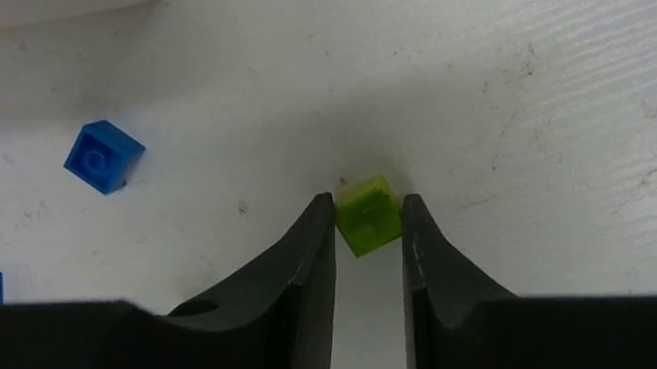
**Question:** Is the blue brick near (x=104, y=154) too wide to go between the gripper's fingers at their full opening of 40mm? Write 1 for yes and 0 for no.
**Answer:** 0

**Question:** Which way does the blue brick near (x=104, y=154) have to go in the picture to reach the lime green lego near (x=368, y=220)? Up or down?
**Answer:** down

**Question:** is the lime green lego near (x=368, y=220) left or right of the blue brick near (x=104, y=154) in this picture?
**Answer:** right

